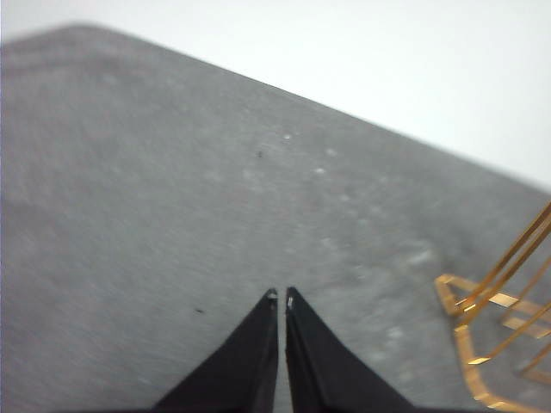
To line the gripper up with the cupholder near (482, 326), it needs to move 18 cm right.
The along-axis distance from the fingertips to the cupholder near (482, 326) works out to 19 cm.
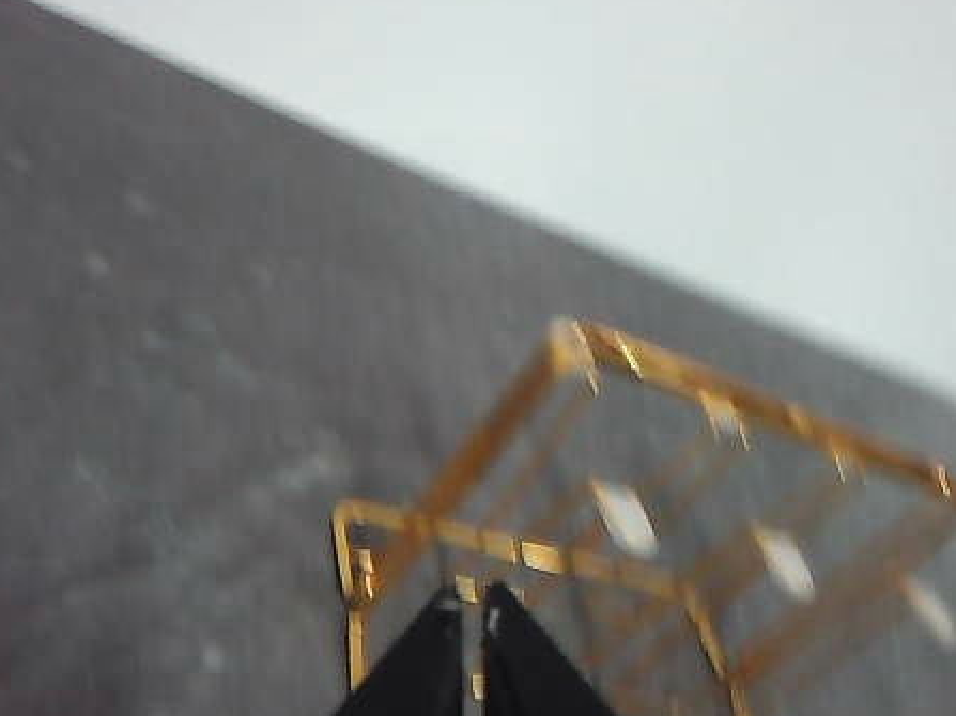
To line the gripper up with the cupholder near (567, 558), it needs to move 5 cm right.
The along-axis distance from the fingertips to the cupholder near (567, 558) works out to 37 cm.
